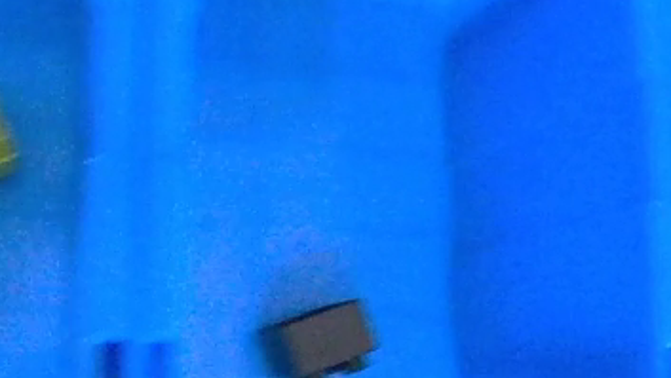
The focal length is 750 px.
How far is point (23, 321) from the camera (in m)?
0.26
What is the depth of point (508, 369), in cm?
27.1
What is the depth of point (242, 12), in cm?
29.5
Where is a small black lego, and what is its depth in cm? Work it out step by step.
Position in the image: (325, 340)
Opposite edges: (307, 311), (330, 372)
Size in pixels = √((330 - 307)² + (372 - 311)²) = 65 px
Actual size ≈ 2.3 cm
Distance from the camera = focal length · actual size / size in pixels = 750 · 2.3 / 65 = 26.5 cm
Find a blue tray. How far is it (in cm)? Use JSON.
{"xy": [308, 69], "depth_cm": 30.1}
